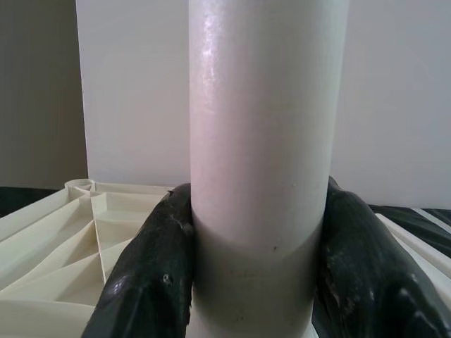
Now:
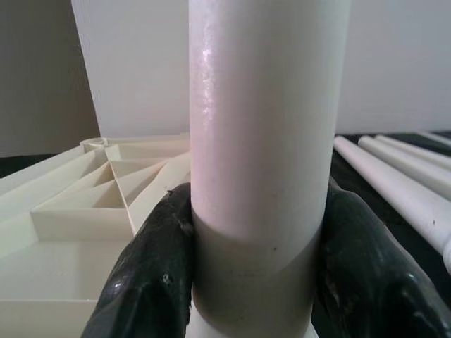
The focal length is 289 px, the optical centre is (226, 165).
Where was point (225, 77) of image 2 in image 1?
moved
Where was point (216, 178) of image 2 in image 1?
moved
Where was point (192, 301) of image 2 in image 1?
moved
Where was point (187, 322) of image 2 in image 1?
on the gripper
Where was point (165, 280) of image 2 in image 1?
on the gripper
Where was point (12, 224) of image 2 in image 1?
out of view
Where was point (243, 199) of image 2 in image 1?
moved
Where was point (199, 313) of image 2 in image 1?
moved
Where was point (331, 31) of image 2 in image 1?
on the gripper
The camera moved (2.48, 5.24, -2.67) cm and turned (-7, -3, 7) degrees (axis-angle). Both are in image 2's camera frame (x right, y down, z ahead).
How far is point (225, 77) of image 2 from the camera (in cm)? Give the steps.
Same point in image 1: it moved, so can't triangulate
Depth by eye ≈ 5.9 cm
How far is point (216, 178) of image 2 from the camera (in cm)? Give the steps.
Same point in image 1: it moved, so can't triangulate
Depth by eye ≈ 6.4 cm
